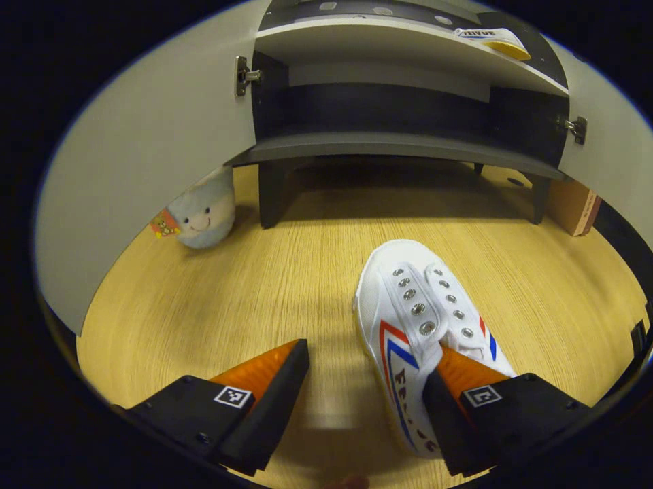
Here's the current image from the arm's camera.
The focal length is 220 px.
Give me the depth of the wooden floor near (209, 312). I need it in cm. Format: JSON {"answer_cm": 19.5}
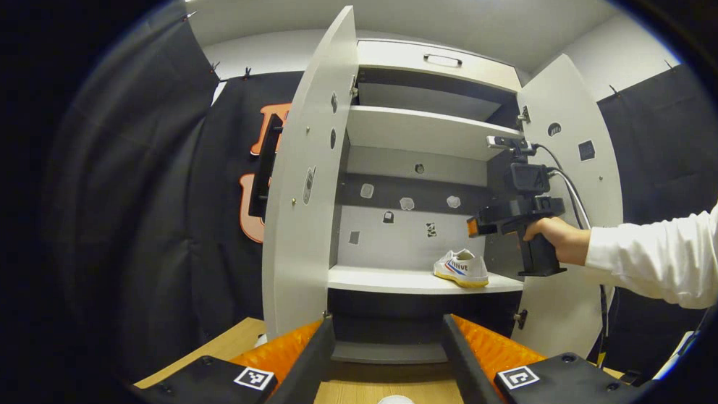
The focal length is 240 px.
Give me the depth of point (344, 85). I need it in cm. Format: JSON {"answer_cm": 41.6}
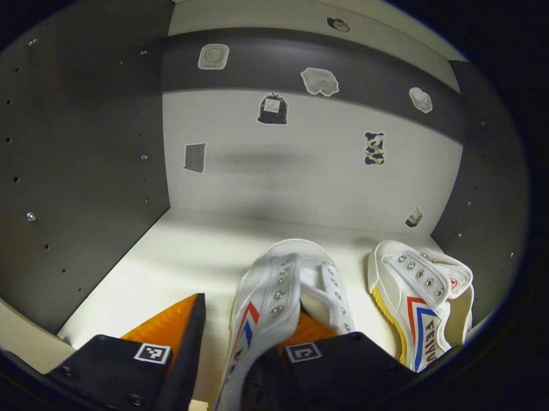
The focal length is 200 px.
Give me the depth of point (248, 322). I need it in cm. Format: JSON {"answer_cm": 9.8}
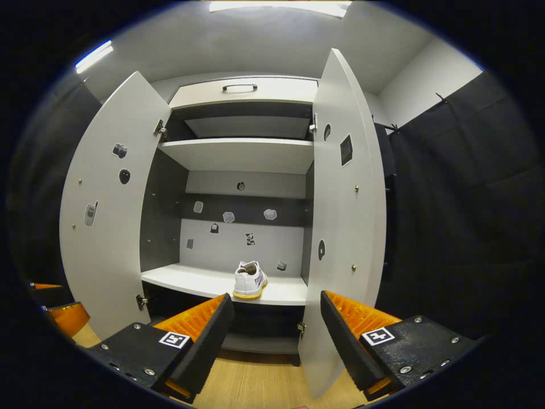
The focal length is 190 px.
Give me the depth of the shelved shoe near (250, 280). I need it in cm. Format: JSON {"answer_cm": 38.7}
